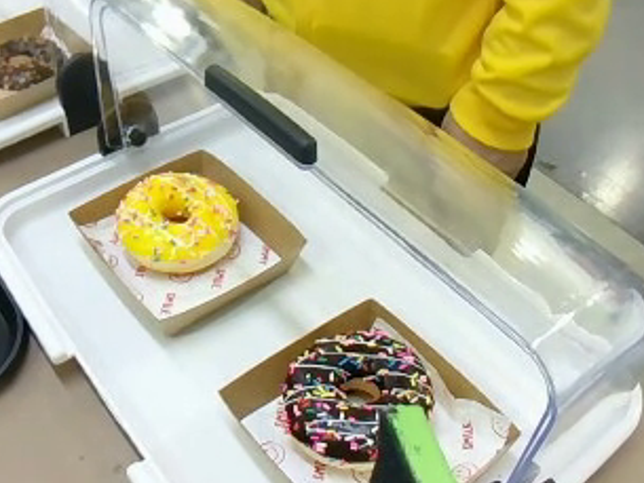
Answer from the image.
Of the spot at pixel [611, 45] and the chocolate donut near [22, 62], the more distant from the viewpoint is the spot at pixel [611, 45].
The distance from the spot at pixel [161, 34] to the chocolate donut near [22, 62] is 307 mm.
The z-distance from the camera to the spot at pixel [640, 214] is 1899 mm.
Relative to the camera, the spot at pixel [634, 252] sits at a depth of 1770 mm.
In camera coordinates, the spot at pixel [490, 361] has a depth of 531 mm.
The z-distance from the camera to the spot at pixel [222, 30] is 529 mm.
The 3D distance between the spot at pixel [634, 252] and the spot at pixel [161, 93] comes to 1419 mm.
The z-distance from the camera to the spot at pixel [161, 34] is 509 mm.
